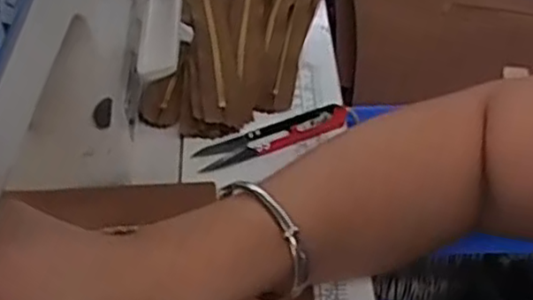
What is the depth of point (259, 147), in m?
0.453
